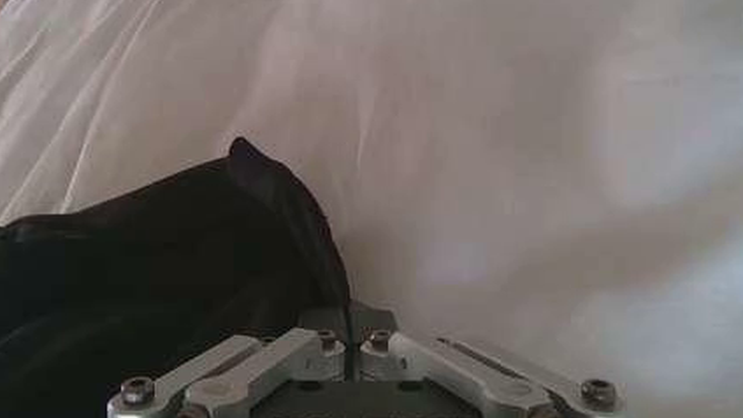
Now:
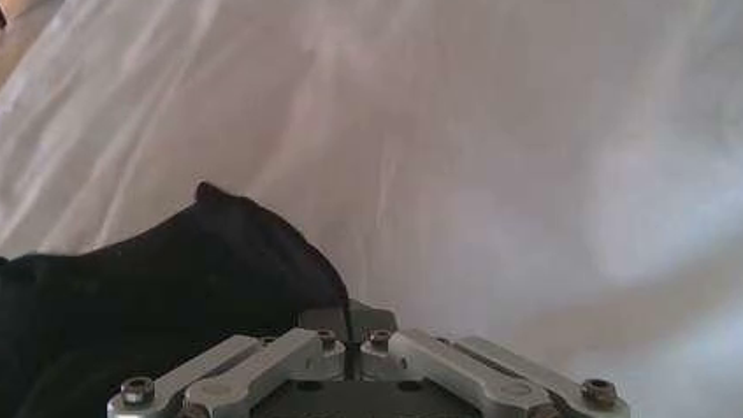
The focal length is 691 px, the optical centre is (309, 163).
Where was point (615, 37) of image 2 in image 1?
out of view
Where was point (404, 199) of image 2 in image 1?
[385, 134]
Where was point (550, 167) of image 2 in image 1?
[546, 86]
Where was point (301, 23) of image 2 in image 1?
out of view
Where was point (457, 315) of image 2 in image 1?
[448, 255]
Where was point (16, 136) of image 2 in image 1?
out of view
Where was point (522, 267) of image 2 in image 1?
[519, 198]
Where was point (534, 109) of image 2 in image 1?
[526, 25]
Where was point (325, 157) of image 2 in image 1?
[298, 96]
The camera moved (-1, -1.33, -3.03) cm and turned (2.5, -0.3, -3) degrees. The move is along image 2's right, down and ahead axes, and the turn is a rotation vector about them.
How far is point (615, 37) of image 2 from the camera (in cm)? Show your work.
In image 1: out of view, so can't triangulate
Depth ≈ 28.8 cm
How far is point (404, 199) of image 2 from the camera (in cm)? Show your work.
In image 1: (385, 134)
Lens distortion: small
With the camera's turn undone = (385, 134) rotated by (-2.5, 0.3, 3) degrees = (389, 168)
Shift in y = 168 - 199 = -31 px
Pixels from centre = 168 - 163 = 5 px
Depth = (focal length · move down - pixels from centre · move ahead) / shift = (691 · (-1.33) - 5 · (-3.03)) / (-31) = (-919.03 - (-15.15)) / (-31) = -903.88 / (-31) = 29.2 cm
